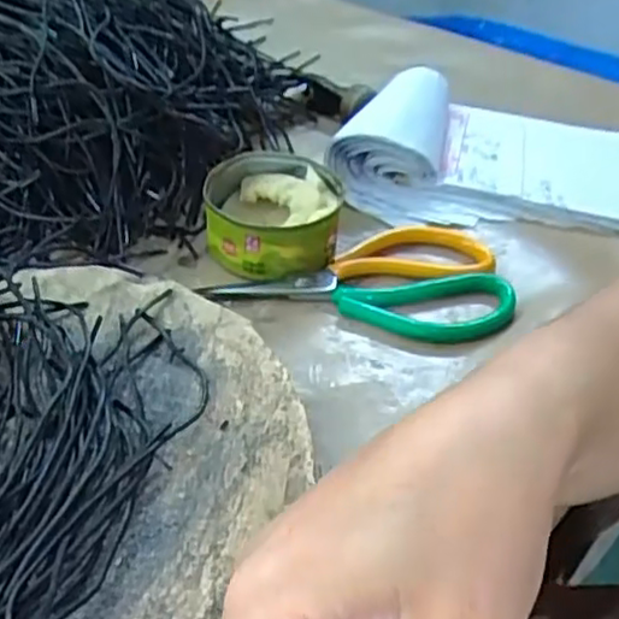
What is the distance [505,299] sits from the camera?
1.446ft

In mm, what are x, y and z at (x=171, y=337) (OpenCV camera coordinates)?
(-70, 14, 397)

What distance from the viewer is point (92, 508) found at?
1.023 feet

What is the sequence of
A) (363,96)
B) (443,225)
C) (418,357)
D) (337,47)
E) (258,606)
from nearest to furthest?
(258,606) < (418,357) < (443,225) < (363,96) < (337,47)

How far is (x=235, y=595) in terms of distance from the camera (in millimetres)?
185

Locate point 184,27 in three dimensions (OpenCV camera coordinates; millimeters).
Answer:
(-77, -176, 489)

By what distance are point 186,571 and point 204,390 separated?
9.4cm

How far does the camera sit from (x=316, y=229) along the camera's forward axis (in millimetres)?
448

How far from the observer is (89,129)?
0.438 m

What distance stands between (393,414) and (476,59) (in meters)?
0.390

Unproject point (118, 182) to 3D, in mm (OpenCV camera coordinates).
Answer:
(-110, -73, 450)

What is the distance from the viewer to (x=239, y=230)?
1.443 feet

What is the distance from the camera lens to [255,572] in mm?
184

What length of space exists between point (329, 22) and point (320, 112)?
0.182 metres

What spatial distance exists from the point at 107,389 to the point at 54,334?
1.58 inches

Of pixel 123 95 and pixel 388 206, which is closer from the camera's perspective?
pixel 123 95

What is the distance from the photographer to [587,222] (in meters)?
0.515

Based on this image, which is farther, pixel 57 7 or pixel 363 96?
pixel 363 96

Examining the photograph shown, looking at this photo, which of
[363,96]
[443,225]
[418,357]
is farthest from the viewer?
[363,96]

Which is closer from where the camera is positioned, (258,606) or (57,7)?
(258,606)

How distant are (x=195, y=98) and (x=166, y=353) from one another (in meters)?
0.164

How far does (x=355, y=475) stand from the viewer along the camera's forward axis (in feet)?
0.646

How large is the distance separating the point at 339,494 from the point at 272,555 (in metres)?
0.022
